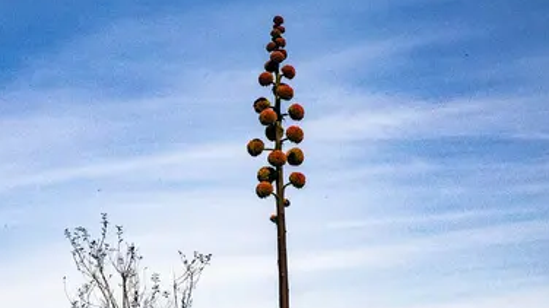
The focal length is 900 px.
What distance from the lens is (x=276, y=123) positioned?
14.2 meters

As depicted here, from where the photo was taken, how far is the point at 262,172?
13.9m

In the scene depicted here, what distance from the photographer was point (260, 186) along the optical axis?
45.1ft

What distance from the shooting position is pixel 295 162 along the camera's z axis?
1410 cm

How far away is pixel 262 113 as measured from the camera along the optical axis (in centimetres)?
1408

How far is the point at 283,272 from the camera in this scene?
13782mm

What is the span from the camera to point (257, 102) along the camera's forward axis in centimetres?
1437
